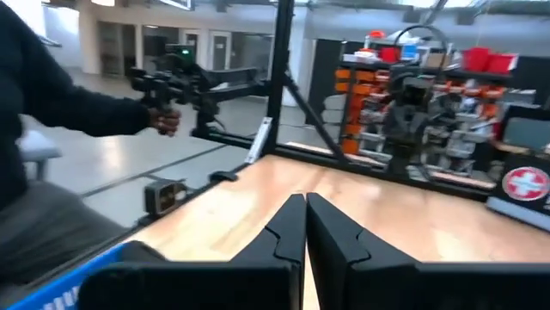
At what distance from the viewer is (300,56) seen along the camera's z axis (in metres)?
5.02

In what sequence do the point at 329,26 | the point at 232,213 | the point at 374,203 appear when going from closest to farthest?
the point at 232,213
the point at 374,203
the point at 329,26

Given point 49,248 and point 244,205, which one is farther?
point 49,248

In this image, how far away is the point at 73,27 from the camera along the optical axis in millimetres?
4688

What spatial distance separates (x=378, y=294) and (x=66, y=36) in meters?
6.15

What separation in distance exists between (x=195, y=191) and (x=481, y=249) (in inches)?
20.22

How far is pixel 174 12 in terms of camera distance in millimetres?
4984

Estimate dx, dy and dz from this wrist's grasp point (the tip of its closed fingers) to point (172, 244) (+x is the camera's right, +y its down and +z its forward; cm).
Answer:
(-15.3, 10.3, 27.1)

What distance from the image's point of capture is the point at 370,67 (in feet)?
7.96

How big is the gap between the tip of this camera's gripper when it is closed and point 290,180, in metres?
0.54

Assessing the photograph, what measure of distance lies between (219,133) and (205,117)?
6.6cm

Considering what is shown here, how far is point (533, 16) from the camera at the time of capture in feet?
12.58

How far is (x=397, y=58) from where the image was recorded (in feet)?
7.46

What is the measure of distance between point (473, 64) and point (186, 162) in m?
2.71

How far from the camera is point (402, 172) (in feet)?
2.33

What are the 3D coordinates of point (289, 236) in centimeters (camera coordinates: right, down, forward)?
(0.3, 2.0, 6.9)

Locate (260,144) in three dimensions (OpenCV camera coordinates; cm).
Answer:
(-4.3, -3.4, 76.6)

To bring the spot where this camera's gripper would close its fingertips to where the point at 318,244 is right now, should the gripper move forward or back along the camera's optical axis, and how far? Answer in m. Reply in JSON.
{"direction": "back", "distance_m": 0.027}

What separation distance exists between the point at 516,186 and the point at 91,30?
6.24 metres

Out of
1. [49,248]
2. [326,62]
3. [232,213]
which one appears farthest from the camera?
[326,62]

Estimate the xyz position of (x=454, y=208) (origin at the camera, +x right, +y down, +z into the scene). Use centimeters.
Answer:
(38.7, 11.4, 59.9)

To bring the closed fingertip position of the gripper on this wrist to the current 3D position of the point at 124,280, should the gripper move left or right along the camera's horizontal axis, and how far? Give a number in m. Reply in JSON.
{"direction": "left", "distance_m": 0.030}

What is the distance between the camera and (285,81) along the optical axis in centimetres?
75.9

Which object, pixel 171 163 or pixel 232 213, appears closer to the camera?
pixel 232 213

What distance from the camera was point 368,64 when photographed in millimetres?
2425

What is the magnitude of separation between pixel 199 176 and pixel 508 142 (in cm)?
249.2
